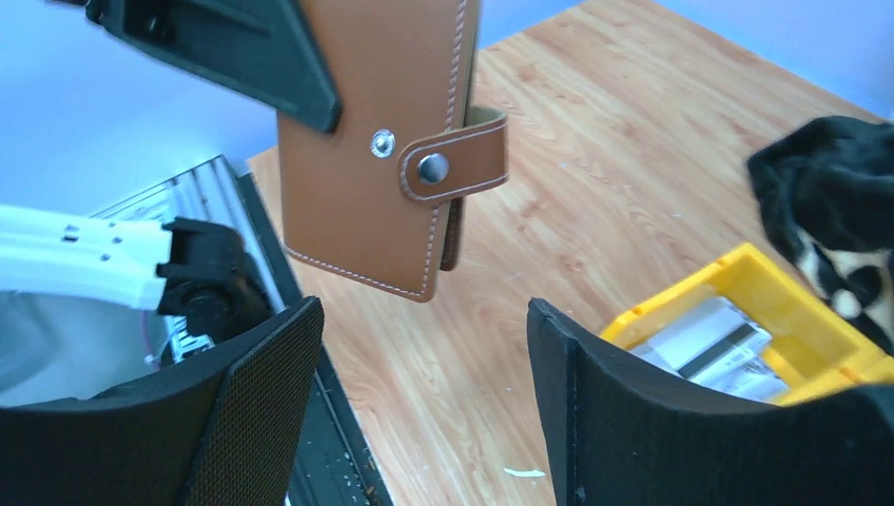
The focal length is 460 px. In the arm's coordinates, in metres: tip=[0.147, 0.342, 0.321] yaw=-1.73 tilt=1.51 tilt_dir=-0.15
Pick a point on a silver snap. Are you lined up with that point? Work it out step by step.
Silver snap: at (432, 163)
Where the gripper would land if it went straight down: (483, 481)
Offset right in the picture ≈ 0.007 m (as if seen from straight overhead; perspective puts the point's pixel left of the landing spot)
Offset up in the picture ≈ 0.033 m
Picture right, in the arm's axes = (cos(yaw), sin(yaw)) = (cos(-1.73), sin(-1.73)) = (-0.159, -0.987)
Picture up, in the arm's axes = (-sin(yaw), cos(yaw)) = (0.987, -0.159)
Move = offset right × picture right + offset up × picture up = 0.007 × (-0.159, -0.987) + 0.033 × (0.987, -0.159) = (0.031, -0.012) m
Goal = tip + move = (0.147, 0.342) + (0.031, -0.012) = (0.178, 0.330) m
Length of the move = √(0.031² + (-0.012)²) = 0.033 m
Lined up (within 0.02 m)? 0.033 ≥ 0.02, so no
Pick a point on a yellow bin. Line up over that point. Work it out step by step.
Yellow bin: at (836, 347)
Where the gripper would land if it went straight down: (483, 481)
Offset right in the picture ≈ 0.282 m
Offset up in the picture ≈ 0.077 m
Picture right, in the arm's axes = (cos(yaw), sin(yaw)) = (cos(-1.73), sin(-1.73)) = (-0.159, -0.987)
Picture up, in the arm's axes = (-sin(yaw), cos(yaw)) = (0.987, -0.159)
Move = offset right × picture right + offset up × picture up = 0.282 × (-0.159, -0.987) + 0.077 × (0.987, -0.159) = (0.031, -0.291) m
Goal = tip + move = (0.147, 0.342) + (0.031, -0.291) = (0.178, 0.051) m
Length of the move = √(0.031² + (-0.291)²) = 0.293 m
Lined up before the move (within 0.02 m)? 0.293 ≥ 0.02, so no
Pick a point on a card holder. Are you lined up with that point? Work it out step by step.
Card holder: at (380, 178)
Where the gripper would land if it went straight down: (483, 481)
Offset right in the picture ≈ -0.012 m
Offset up in the picture ≈ 0.039 m
Picture right, in the arm's axes = (cos(yaw), sin(yaw)) = (cos(-1.73), sin(-1.73)) = (-0.159, -0.987)
Picture up, in the arm's axes = (-sin(yaw), cos(yaw)) = (0.987, -0.159)
Move = offset right × picture right + offset up × picture up = -0.012 × (-0.159, -0.987) + 0.039 × (0.987, -0.159) = (0.040, 0.006) m
Goal = tip + move = (0.147, 0.342) + (0.040, 0.006) = (0.187, 0.348) m
Length of the move = √(0.040² + 0.006²) = 0.040 m
Lined up (within 0.02 m)? 0.040 ≥ 0.02, so no
